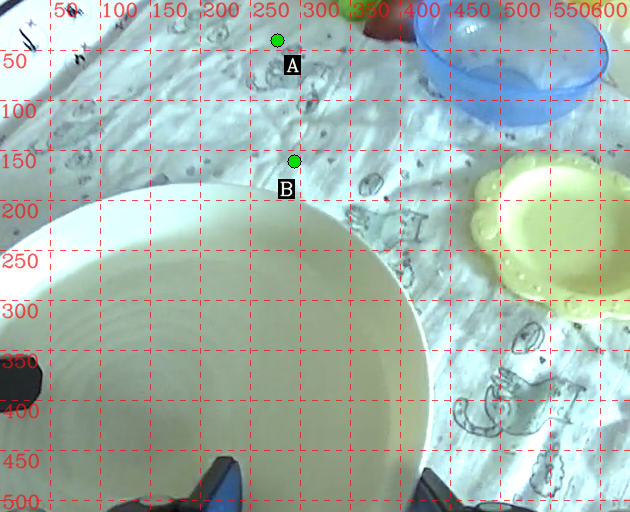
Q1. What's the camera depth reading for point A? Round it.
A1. around 0.37 m

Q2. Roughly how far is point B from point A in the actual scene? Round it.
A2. around 0.12 m

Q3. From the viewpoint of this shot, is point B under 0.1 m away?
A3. no

